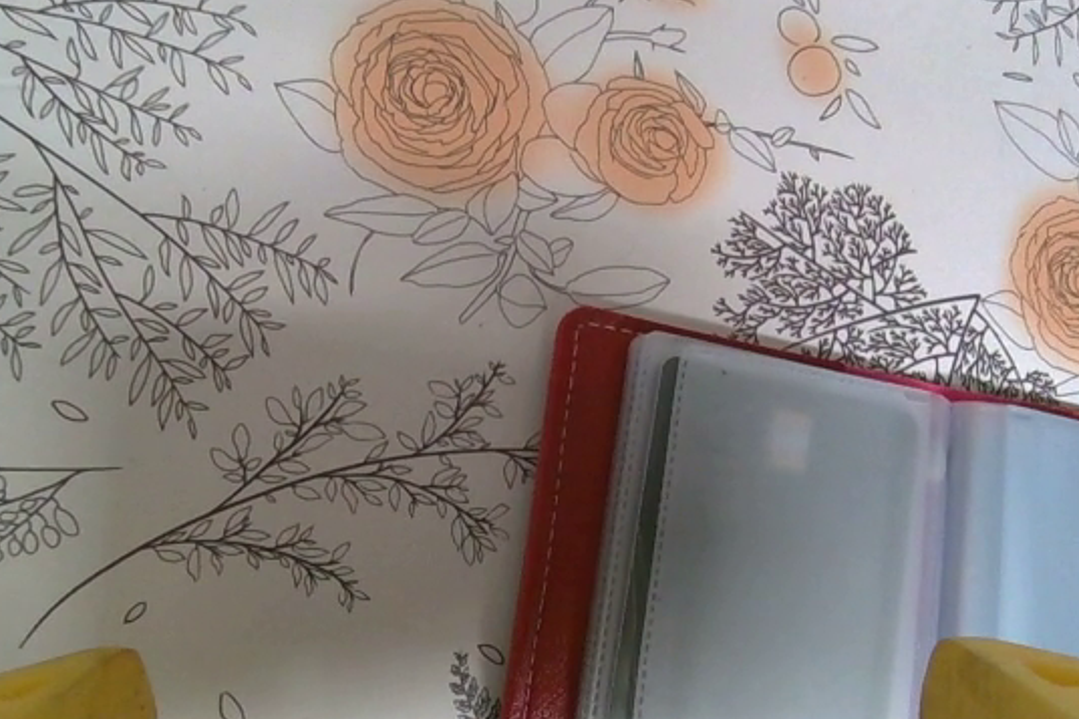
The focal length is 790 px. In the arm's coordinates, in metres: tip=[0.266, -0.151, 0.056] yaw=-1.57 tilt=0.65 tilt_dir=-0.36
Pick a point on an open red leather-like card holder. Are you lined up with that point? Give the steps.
Open red leather-like card holder: pixel (538, 613)
Where the gripper would land if it went straight down: (473, 628)
Gap right in the picture ~ 0.011 m
Gap up in the picture ~ 0.002 m
Picture right, in the arm's axes = (cos(yaw), sin(yaw)) = (cos(-1.57), sin(-1.57)) = (0.001, -1.000)
Picture up, in the arm's axes = (-sin(yaw), cos(yaw)) = (1.000, 0.001)
Move = gap right * picture right + gap up * picture up = 0.011 * (0.001, -1.000) + 0.002 * (1.000, 0.001) = (0.002, -0.011) m
Target = tip + move = (0.266, -0.151) + (0.002, -0.011) = (0.268, -0.162) m
Length of the move = sqrt(0.002**2 + (-0.011)**2) = 0.011 m
Lined up (within 0.02 m)? 0.011 < 0.02, so yes
